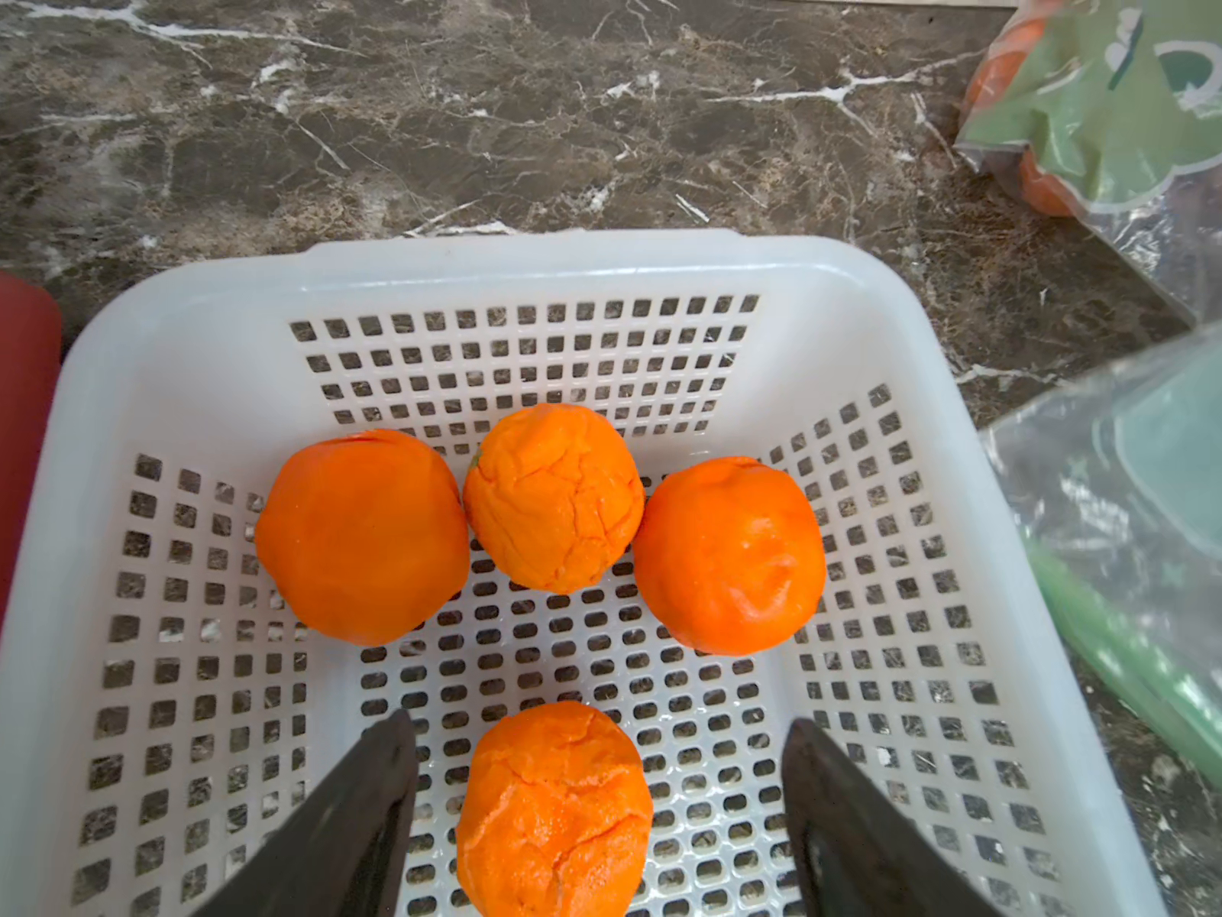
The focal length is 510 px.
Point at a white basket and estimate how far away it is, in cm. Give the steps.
Position in the image: (173, 711)
Endpoints: (16, 573), (1029, 573)
Size in pixels = 1029 - 16 = 1013 px
Actual size ≈ 26.5 cm
Distance = focal length × actual size / size in pixels = 510 × 26.5 / 1013 = 13.3 cm
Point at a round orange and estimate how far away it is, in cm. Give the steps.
Position in the image: (728, 542)
Endpoints: (638, 587), (818, 527)
Size in pixels = √((818 - 638)² + (587 - 527)²) = 190 px
Actual size ≈ 6.8 cm
Distance = focal length × actual size / size in pixels = 510 × 6.8 / 190 = 18.3 cm
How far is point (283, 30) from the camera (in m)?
0.329
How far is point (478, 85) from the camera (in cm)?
33.4
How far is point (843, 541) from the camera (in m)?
0.200
